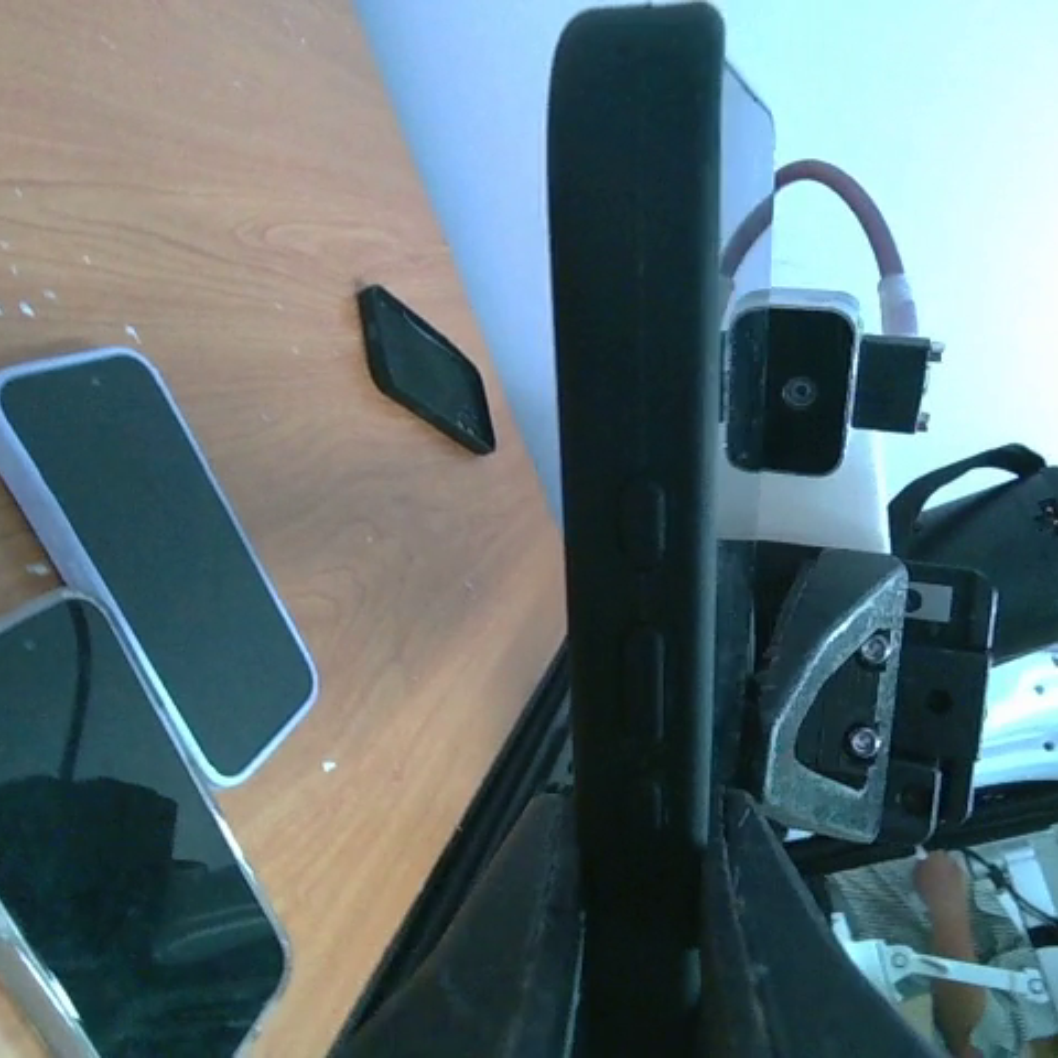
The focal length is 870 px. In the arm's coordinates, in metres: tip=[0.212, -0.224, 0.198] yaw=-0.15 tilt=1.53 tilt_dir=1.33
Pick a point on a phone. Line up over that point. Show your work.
Phone: at (84, 435)
Spot straight below the gripper: left of the image
Offset right in the image: about -0.037 m, after correcting for the viewing angle (in raw pixels, the point is right of the landing spot)
Offset up in the image: about 0.188 m
Image right, in the arm's axes = (cos(yaw), sin(yaw)) = (cos(-0.15), sin(-0.15)) = (0.989, -0.149)
Image up, in the arm's axes = (-sin(yaw), cos(yaw)) = (0.149, 0.989)
Move = offset right * image right + offset up * image up = -0.037 * (0.989, -0.149) + 0.188 * (0.149, 0.989) = (-0.009, 0.191) m
Target = tip + move = (0.212, -0.224) + (-0.009, 0.191) = (0.203, -0.033) m
Distance to move = sqrt((-0.009)^2 + 0.191^2) = 0.191 m
Lined up before moving (within 0.02 m)? 0.191 >= 0.02, so no
